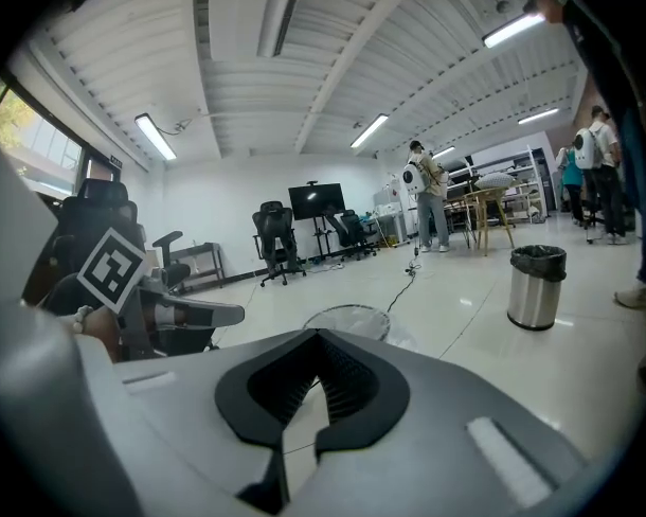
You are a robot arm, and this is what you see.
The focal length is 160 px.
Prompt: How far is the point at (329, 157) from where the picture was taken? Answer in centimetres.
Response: 390.8 cm

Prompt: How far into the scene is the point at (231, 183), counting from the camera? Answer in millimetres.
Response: 3015 mm

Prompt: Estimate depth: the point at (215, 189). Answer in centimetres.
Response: 288.7 cm

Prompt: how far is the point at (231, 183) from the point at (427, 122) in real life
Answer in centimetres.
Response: 496.1 cm

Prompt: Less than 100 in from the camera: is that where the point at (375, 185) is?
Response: no

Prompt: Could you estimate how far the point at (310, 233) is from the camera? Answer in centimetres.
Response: 362.5 cm

